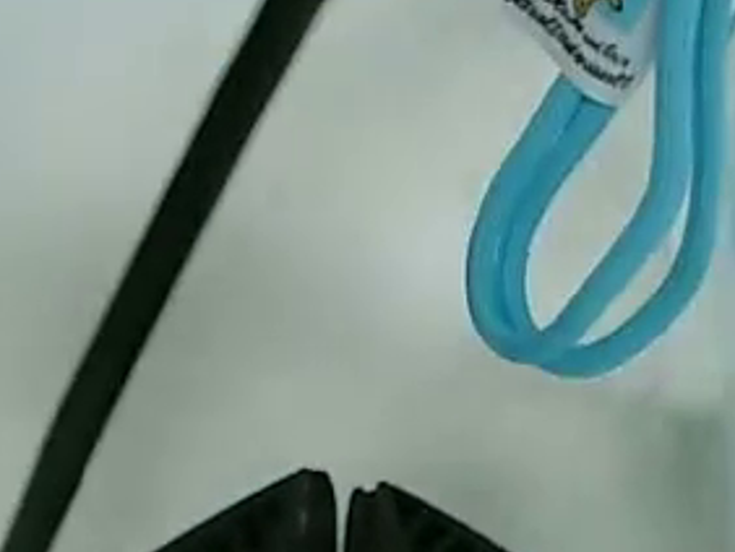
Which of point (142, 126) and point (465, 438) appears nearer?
point (465, 438)

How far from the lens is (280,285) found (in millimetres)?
332

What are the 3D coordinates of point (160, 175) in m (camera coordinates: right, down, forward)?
(-0.064, -0.031, 0.368)

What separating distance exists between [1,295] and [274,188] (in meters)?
0.09

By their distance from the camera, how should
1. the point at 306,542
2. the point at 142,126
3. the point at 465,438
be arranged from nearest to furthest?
the point at 306,542, the point at 465,438, the point at 142,126

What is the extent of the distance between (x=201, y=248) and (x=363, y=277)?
5.0cm

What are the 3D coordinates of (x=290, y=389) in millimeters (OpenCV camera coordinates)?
(-20, 30, 306)

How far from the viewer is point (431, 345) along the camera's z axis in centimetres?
31.1

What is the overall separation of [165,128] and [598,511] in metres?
0.19

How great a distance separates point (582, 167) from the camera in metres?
0.35

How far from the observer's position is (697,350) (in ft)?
0.98

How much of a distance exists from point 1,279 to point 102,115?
2.88 inches

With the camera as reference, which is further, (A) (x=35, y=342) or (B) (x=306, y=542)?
(A) (x=35, y=342)

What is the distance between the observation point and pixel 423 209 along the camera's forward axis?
34.6 centimetres

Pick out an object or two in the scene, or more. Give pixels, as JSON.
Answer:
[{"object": "black cable", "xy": [222, 154]}]

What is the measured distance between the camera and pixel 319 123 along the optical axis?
37.7 centimetres

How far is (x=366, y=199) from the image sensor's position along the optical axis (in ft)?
1.15

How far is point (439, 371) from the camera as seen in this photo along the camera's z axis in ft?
1.00
